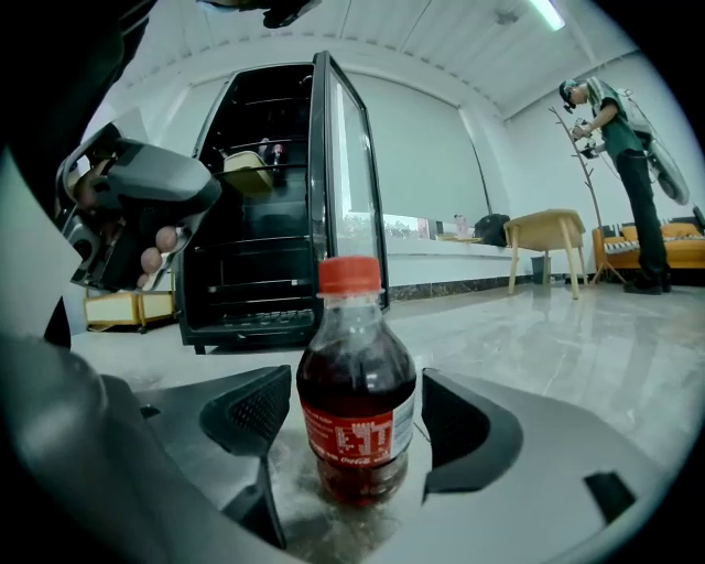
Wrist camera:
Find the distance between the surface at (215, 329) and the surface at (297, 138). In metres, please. ~0.88 m
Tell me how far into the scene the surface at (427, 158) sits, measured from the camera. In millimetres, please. That's 1289 mm.
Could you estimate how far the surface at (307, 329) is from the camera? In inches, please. Close to 13 in.
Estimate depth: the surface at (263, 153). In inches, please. It's about 22 in away.
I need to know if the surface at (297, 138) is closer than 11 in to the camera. no
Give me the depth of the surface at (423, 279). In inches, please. The camera is 40 in from the surface at (423, 279).
